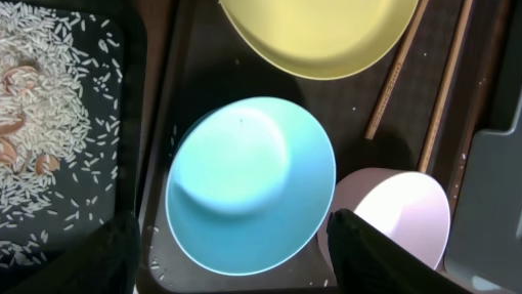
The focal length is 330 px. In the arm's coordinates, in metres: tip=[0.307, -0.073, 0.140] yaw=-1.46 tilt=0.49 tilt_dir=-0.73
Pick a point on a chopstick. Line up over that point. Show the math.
Chopstick: at (439, 106)
Spot straight below the gripper: (152, 131)
Error right in the image ≈ 0.271 m
Error up in the image ≈ 0.010 m
Image right, in the arm's axes = (cos(yaw), sin(yaw)) = (cos(-1.46), sin(-1.46)) = (0.111, -0.994)
Image up, in the arm's axes = (-sin(yaw), cos(yaw)) = (0.994, 0.111)
Move = error right × image right + error up × image up = 0.271 × (0.111, -0.994) + 0.010 × (0.994, 0.111) = (0.040, -0.268) m
Goal = tip + move = (0.307, -0.073) + (0.040, -0.268) = (0.347, -0.341) m
Distance to move = √(0.040² + (-0.268)²) = 0.271 m
Already lined up (within 0.02 m)? 0.271 ≥ 0.02, so no
